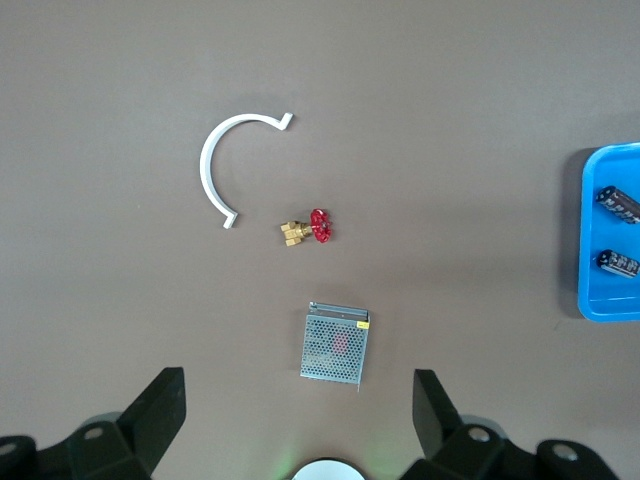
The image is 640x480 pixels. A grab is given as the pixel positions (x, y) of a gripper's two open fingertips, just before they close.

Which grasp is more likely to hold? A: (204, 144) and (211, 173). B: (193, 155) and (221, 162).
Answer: B

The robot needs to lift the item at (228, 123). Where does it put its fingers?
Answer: [[203, 138], [221, 148]]

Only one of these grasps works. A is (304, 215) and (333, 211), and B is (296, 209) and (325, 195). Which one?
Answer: A

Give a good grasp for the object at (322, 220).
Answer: [[308, 227], [334, 221]]

